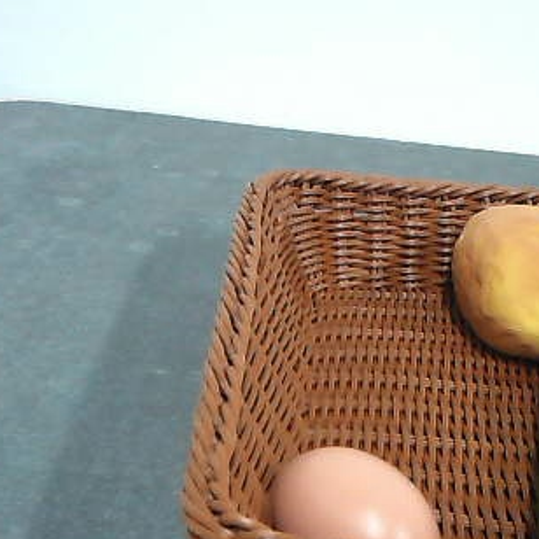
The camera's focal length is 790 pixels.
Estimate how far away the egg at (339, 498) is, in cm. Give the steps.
True size: about 4.8 cm
Endpoints: (271, 495), (427, 504)
Apparent size = sqrt((427 - 271)^2 + (504 - 495)^2) = 156 px
Distance from the camera = focal length * true size / apparent size = 790 * 4.8 / 156 = 24.3 cm
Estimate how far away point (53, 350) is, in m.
0.37
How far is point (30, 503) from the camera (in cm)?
28.8
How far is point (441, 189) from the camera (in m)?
0.42
